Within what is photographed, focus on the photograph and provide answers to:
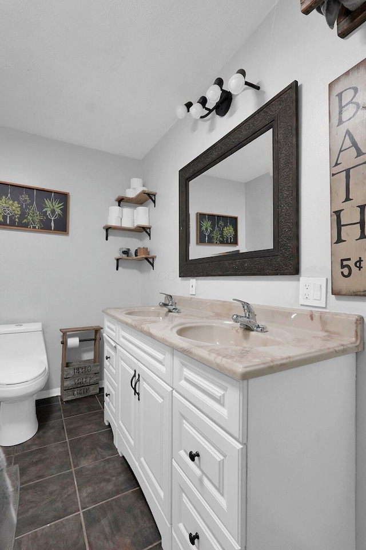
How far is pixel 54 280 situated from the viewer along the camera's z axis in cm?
252

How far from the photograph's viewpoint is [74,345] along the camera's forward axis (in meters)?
2.40

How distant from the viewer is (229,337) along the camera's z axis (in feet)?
4.19

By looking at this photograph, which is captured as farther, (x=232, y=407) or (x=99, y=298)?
(x=99, y=298)

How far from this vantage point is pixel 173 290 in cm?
223

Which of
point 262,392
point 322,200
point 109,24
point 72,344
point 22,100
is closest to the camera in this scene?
point 262,392

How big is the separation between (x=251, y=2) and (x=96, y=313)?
8.25 feet

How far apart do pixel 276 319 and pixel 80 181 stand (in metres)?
2.30

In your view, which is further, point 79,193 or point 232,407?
point 79,193

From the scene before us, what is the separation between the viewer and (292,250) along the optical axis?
3.88ft

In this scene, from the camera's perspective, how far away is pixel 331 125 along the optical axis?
1021 mm

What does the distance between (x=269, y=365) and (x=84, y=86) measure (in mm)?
2114

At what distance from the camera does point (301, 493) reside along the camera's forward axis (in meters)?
0.77

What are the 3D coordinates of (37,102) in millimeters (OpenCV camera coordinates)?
(-1095, -1293, 2020)

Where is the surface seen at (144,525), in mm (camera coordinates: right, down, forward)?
(-173, 1118, 1202)

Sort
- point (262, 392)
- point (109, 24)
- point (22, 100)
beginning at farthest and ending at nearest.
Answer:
point (22, 100) > point (109, 24) > point (262, 392)

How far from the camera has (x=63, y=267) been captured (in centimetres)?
256

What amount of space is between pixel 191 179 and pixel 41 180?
146 centimetres

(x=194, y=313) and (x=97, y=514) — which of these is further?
(x=194, y=313)

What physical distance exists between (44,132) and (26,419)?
234cm

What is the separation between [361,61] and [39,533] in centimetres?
225

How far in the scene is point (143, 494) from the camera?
4.50 ft

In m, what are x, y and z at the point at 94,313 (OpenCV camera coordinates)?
(-0.89, 0.38, 2.70)
